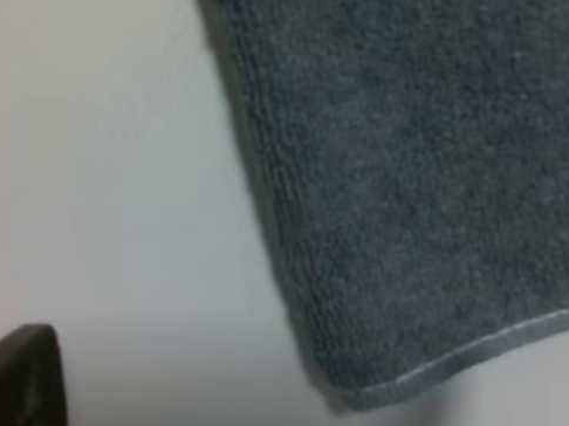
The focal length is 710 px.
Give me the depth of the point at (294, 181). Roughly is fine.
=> approx. 146 mm
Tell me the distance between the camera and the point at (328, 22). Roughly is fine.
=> approx. 138 mm
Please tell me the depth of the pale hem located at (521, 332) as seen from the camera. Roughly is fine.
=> approx. 163 mm
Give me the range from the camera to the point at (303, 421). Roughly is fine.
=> approx. 162 mm
